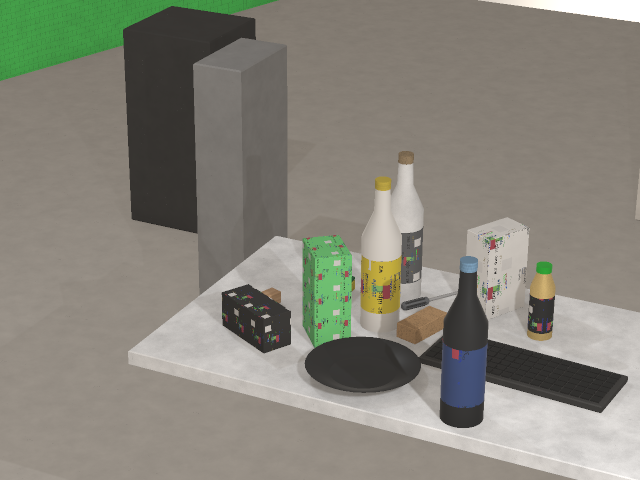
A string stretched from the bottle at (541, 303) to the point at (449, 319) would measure 0.38 m.
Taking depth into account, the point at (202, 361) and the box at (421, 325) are 0.42 m apart.
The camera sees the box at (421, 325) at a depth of 3.04 m.
